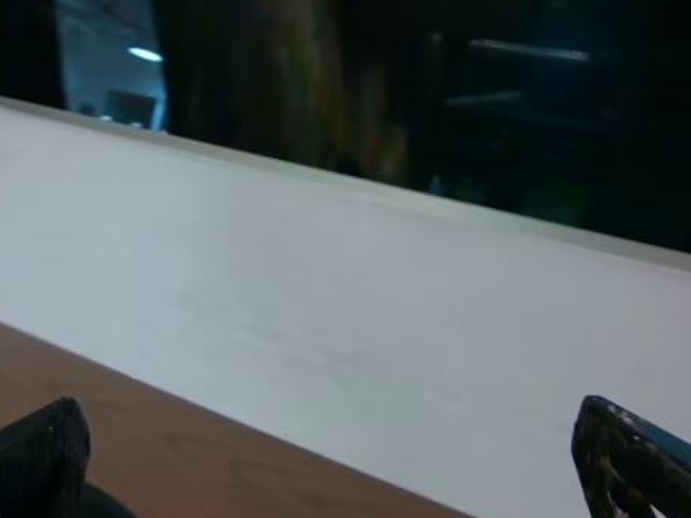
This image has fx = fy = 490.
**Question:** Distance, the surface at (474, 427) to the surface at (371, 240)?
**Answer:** 261 mm.

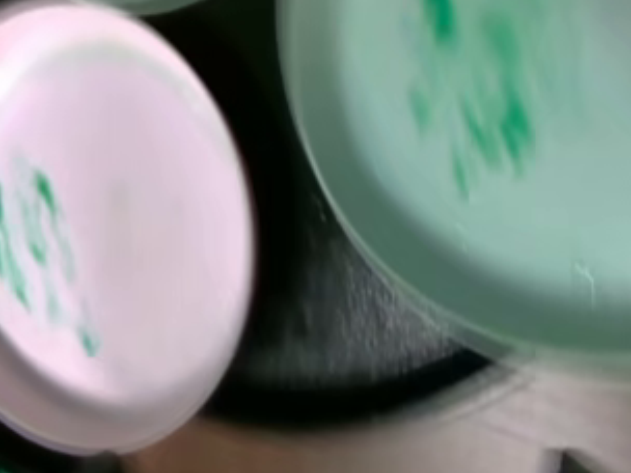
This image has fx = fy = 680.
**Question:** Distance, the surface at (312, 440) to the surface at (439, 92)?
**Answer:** 157 mm.

